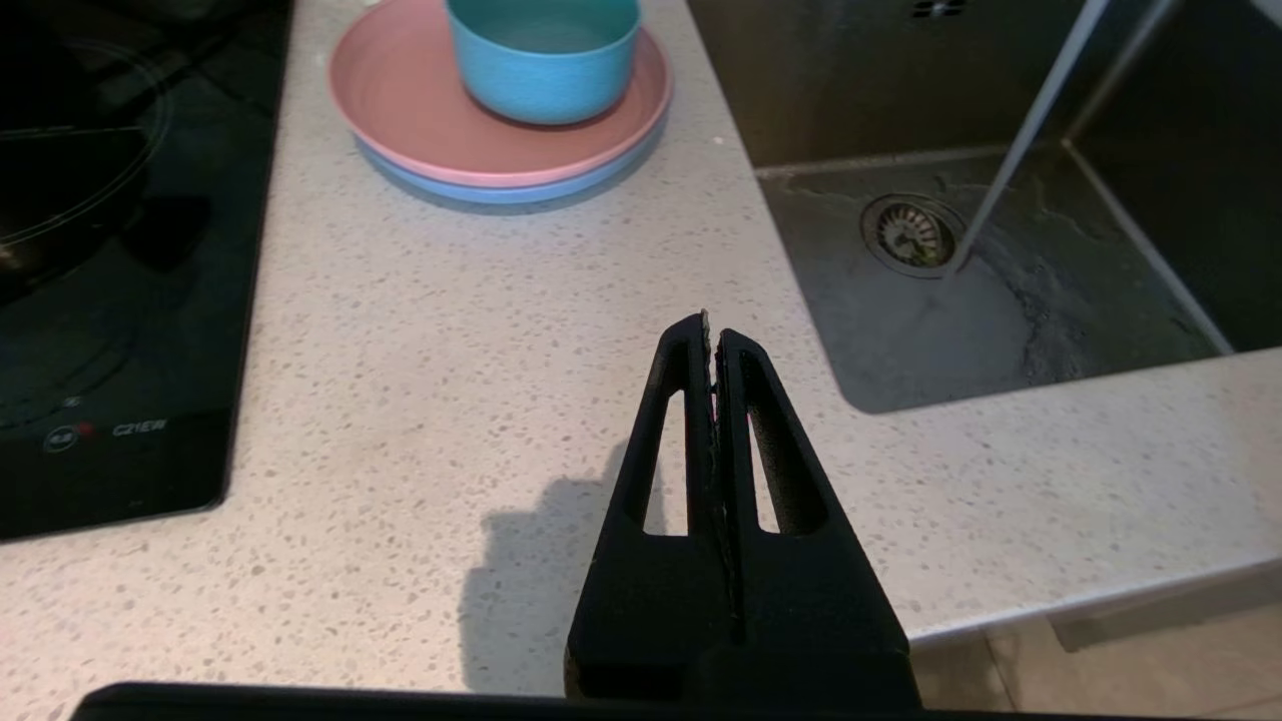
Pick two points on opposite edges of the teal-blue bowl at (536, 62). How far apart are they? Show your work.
True size ≈ 9.3 cm
Edge pixels: (457, 62), (631, 62)
Size in pixels = 631 - 457 = 174 px
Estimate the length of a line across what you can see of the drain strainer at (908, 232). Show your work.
True size ≈ 9.5 cm
Edge pixels: (863, 214), (954, 252)
Size in pixels = √((954 - 863)² + (252 - 214)²) = 99 px
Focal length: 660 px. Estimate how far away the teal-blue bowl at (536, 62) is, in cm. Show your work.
Distance from the camera = focal length × true size / size in pixels = 660 × 9.3 / 174 = 35.3 cm
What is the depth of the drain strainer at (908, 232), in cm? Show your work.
Distance from the camera = focal length × true size / size in pixels = 660 × 9.5 / 99 = 63.3 cm
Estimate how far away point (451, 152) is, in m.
0.353
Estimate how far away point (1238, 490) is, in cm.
29.0
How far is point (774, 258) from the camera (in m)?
0.334
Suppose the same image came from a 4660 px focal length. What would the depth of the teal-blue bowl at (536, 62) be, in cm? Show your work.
Distance from the camera = focal length × true size / size in pixels = 4660 × 9.3 / 174 = 249.1 cm
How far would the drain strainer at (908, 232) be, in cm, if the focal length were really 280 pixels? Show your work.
Distance from the camera = focal length × true size / size in pixels = 280 × 9.5 / 99 = 26.9 cm
